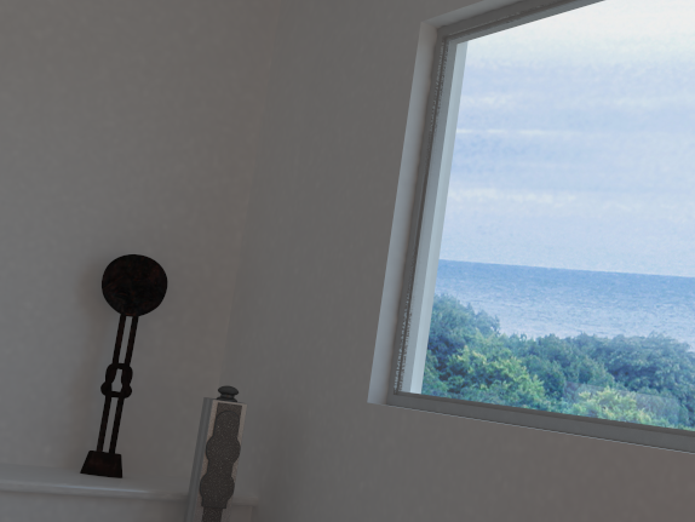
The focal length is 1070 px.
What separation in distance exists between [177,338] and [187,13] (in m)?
1.81

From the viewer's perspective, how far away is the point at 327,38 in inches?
228

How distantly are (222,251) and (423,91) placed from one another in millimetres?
1692

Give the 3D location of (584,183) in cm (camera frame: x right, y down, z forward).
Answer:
(92, -30, 411)

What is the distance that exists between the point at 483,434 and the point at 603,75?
147 cm

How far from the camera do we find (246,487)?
5622 millimetres

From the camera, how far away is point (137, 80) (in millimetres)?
5877

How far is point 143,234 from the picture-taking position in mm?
5880

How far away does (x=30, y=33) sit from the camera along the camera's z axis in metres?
5.57

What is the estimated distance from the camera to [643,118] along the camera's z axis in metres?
3.91

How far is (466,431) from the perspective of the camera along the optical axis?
4230 mm

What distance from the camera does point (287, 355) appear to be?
5522mm

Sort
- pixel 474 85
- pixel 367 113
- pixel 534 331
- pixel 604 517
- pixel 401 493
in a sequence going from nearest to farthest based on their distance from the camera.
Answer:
pixel 604 517 → pixel 534 331 → pixel 401 493 → pixel 474 85 → pixel 367 113

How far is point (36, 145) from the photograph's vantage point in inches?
220

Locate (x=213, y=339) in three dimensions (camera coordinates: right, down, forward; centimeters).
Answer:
(-75, 44, 609)

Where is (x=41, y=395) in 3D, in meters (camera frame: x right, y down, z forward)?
(-1.55, 0.68, 5.58)

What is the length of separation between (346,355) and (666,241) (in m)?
1.82

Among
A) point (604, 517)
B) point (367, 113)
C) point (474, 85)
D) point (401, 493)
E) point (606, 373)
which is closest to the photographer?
point (604, 517)

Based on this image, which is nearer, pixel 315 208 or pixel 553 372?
pixel 553 372

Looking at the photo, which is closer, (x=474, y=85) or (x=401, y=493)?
(x=401, y=493)

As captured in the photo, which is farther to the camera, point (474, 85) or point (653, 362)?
point (474, 85)

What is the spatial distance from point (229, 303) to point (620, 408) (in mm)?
2911

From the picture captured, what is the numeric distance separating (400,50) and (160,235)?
173 centimetres
